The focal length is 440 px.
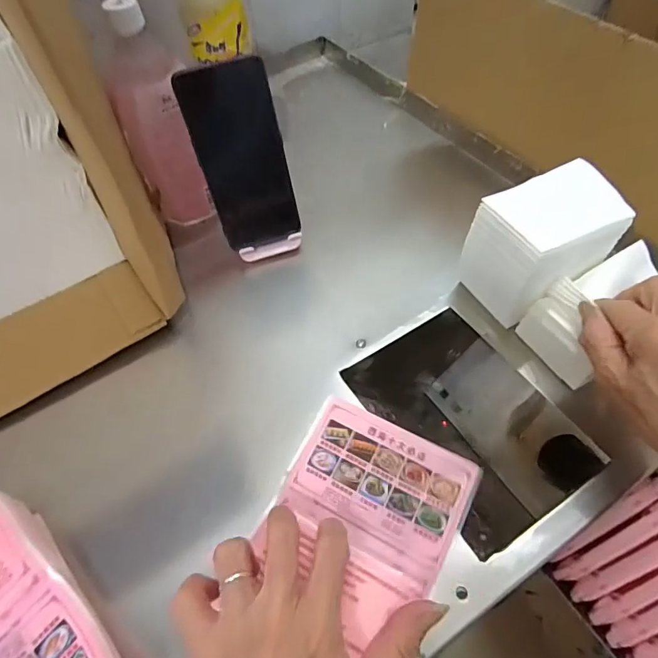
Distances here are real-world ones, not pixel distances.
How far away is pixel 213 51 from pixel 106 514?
0.648m

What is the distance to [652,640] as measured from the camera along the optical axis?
0.323m

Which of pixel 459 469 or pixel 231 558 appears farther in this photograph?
pixel 459 469

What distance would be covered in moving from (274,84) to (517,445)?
0.612 m

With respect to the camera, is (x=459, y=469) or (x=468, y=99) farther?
(x=468, y=99)

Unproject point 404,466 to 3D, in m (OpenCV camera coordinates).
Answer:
(0.055, 0.100, 0.319)

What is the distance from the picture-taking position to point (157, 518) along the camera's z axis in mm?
725

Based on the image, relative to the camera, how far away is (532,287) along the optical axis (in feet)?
1.110

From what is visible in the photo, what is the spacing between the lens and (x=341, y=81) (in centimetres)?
67.0

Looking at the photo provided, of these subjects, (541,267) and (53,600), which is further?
(541,267)

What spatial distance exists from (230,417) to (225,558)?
57.7 cm

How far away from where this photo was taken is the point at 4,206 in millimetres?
767

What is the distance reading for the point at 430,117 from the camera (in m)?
0.569

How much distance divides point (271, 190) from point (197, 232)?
12.6cm

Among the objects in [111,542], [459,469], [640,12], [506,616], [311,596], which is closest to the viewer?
[311,596]

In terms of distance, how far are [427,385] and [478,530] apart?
0.206 meters

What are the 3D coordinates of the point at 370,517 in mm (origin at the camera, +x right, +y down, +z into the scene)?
(29, 131, 305)

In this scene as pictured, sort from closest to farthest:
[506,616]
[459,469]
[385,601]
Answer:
[385,601] → [459,469] → [506,616]

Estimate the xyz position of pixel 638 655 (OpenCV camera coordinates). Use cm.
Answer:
(23.0, 24.3, 32.6)

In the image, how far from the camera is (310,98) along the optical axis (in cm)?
63.6

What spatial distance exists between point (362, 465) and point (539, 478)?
24.1 cm

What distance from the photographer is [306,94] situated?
0.643 m

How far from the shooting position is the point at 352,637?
0.838 ft
